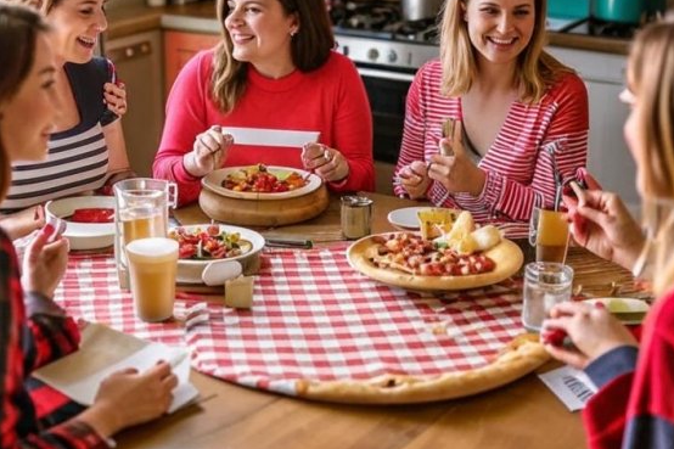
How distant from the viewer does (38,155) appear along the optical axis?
1497mm

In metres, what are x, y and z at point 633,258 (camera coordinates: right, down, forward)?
(0.52, 0.06, 1.94)

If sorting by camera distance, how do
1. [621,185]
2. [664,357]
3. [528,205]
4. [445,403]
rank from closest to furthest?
[664,357], [445,403], [528,205], [621,185]

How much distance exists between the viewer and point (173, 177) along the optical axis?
2596mm

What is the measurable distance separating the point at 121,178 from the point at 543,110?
3.33 ft

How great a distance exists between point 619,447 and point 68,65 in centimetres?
165

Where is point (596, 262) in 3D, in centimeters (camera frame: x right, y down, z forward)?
(50, 7, 213)

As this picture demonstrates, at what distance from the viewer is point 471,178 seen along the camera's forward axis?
2402 millimetres

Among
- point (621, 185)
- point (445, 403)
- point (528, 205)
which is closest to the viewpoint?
point (445, 403)

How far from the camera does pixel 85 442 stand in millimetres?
1397

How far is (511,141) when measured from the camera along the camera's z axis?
2644mm

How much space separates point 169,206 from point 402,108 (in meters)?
1.75

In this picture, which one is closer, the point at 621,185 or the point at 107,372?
the point at 107,372

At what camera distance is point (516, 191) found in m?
2.45

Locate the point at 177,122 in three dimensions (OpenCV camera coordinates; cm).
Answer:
(-40, -26, 273)

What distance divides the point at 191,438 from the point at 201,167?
3.62 feet

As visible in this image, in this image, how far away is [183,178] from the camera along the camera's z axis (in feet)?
8.44

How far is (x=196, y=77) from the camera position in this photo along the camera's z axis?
2766mm

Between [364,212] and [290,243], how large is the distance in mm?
168

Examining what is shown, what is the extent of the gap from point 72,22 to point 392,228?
0.86 meters

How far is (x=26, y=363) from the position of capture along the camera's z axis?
61.6 inches

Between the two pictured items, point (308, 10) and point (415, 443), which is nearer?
point (415, 443)

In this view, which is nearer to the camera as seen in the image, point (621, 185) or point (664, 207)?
point (664, 207)
